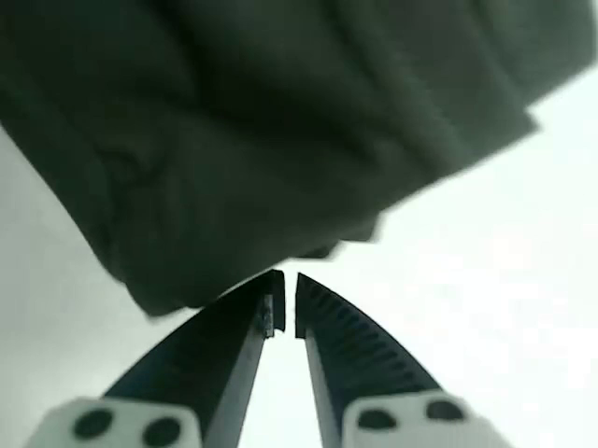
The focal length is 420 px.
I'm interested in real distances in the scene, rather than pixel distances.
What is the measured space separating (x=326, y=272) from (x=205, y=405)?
6.4cm

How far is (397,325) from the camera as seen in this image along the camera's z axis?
145 mm

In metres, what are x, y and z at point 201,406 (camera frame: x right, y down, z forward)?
(-0.018, 0.036, 0.081)

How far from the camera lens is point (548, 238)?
5.12 inches

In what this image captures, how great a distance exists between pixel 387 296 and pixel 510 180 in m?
0.052

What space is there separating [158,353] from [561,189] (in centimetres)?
11.8

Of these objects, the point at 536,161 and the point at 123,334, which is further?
the point at 123,334

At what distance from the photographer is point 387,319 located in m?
0.144

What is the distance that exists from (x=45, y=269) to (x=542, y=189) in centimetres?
15.7

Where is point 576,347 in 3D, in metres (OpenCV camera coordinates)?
(0.098, 0.045, 0.147)

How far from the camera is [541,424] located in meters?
0.162

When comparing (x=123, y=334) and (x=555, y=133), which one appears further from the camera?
(x=123, y=334)

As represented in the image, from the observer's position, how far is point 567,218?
0.418 feet

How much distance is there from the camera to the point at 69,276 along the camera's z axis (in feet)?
0.465

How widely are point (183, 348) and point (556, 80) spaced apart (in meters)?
0.115

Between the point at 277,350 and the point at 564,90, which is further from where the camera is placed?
the point at 277,350

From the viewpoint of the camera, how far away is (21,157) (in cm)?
12.6

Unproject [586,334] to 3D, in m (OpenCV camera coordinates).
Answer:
(0.100, 0.040, 0.144)

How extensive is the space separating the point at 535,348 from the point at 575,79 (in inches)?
3.54

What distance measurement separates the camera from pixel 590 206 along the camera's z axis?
0.126 metres

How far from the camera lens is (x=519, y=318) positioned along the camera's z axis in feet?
0.468
